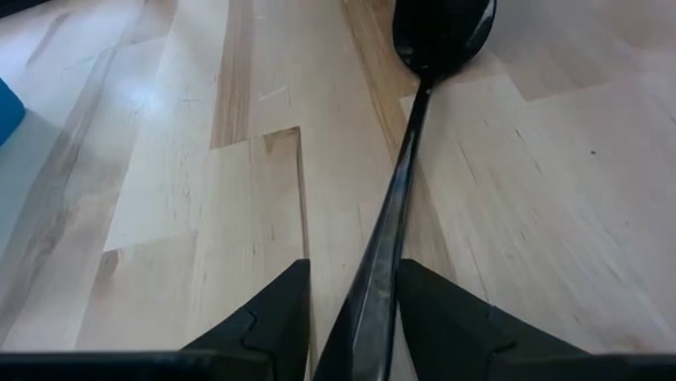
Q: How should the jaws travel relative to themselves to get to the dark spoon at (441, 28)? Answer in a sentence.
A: The TCP reaches the dark spoon at (441, 28) after a tool-frame translation of 39 millimetres to the right, 74 millimetres up and 71 millimetres forward.
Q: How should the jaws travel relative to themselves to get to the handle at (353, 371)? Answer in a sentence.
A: The TCP reaches the handle at (353, 371) after a tool-frame translation of 2 millimetres to the left, 16 millimetres down and 22 millimetres back.
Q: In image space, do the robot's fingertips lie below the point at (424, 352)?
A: No.
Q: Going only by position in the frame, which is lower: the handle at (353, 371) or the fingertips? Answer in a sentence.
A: The handle at (353, 371) is lower in the frame.
